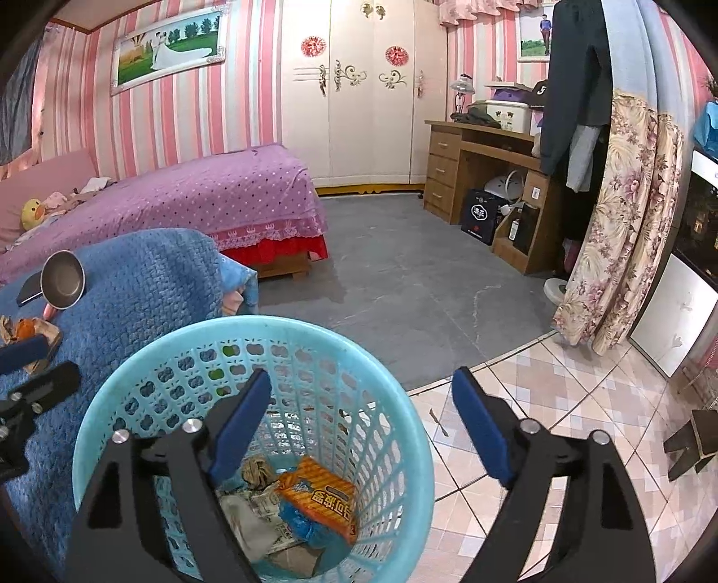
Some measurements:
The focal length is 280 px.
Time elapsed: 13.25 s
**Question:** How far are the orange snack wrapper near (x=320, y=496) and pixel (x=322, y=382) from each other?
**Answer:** 124 millimeters

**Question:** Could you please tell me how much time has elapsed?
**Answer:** The time elapsed is 13.25 seconds.

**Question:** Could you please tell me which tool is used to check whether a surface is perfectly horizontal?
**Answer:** A spirit level

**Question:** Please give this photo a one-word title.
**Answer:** Bedroom

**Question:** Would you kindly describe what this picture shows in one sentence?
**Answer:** A light blue plastic basket with some rubbish in it stands in front of a gripper, in a room with a purple-covered bed, pink striped walls, a white wardrobe and a wooden desk.

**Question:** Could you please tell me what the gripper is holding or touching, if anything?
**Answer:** Nothing clearly visible

